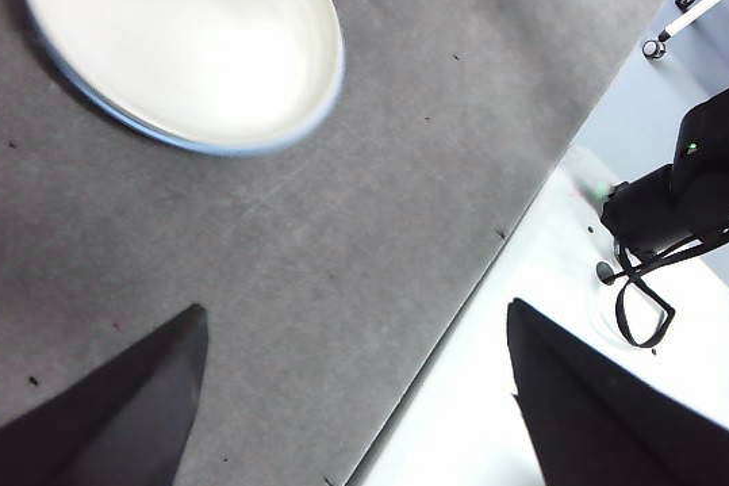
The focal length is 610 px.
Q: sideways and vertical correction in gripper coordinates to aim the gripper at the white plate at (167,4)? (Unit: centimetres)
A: 12.7 cm to the left, 3.2 cm up
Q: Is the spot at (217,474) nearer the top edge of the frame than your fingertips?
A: no
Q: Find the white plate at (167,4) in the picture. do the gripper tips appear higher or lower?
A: lower
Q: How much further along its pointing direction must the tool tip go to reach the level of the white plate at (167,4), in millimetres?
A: about 313 mm
